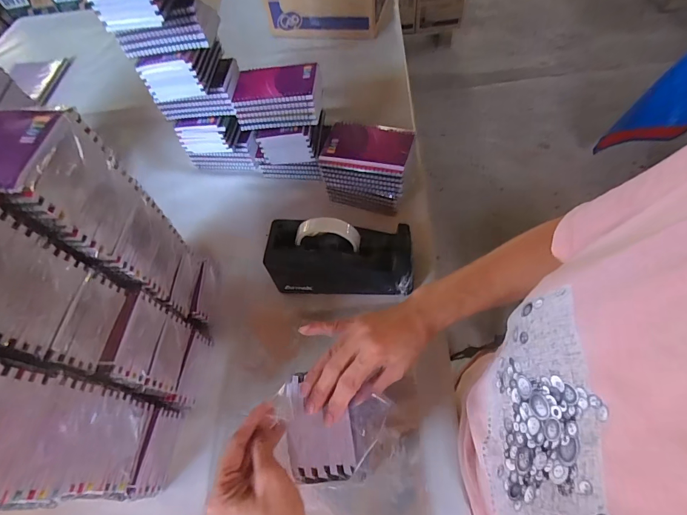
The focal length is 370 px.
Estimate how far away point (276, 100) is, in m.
0.57
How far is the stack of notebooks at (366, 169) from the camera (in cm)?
60.5
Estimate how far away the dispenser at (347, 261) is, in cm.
53.4
